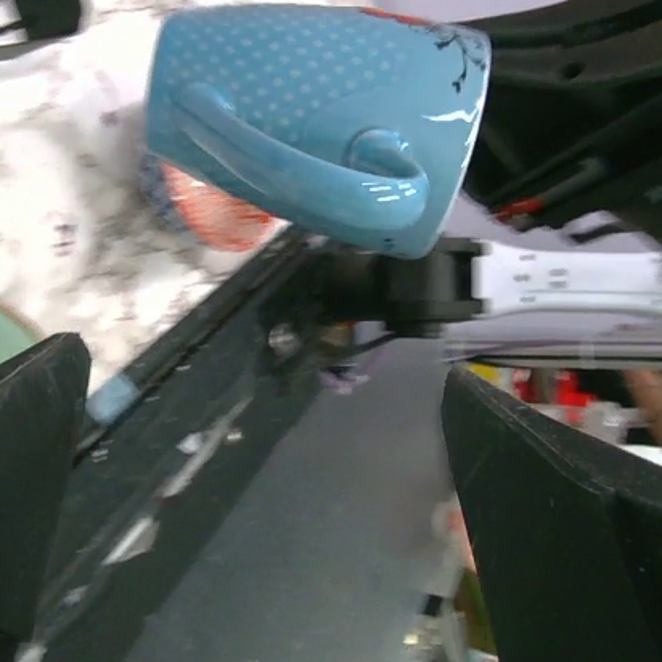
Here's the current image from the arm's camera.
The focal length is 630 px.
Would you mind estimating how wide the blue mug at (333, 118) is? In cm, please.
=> 10.0 centimetres
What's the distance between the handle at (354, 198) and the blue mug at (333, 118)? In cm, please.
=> 3.2 centimetres
